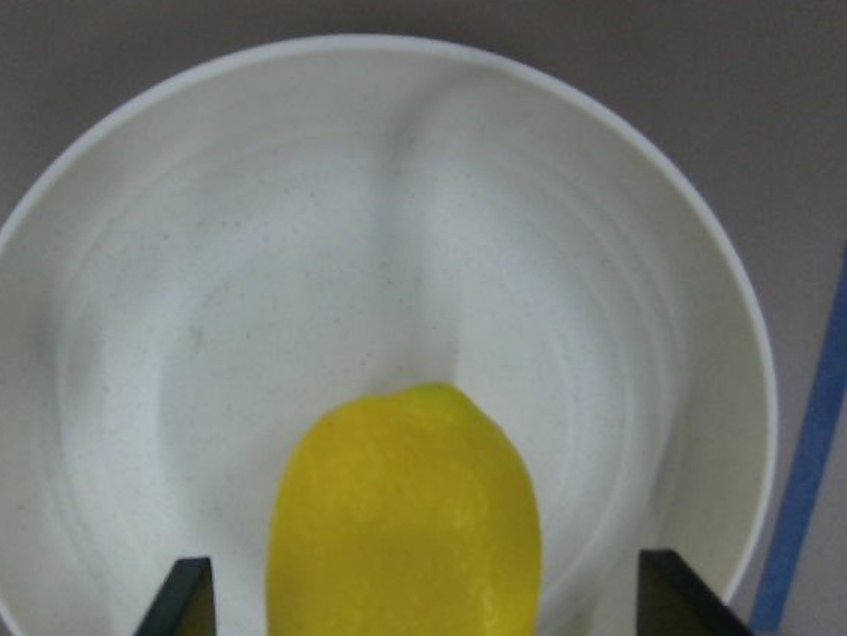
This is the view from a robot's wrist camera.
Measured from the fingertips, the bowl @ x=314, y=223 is 9 cm away.
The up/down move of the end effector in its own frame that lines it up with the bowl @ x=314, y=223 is 8 cm up.
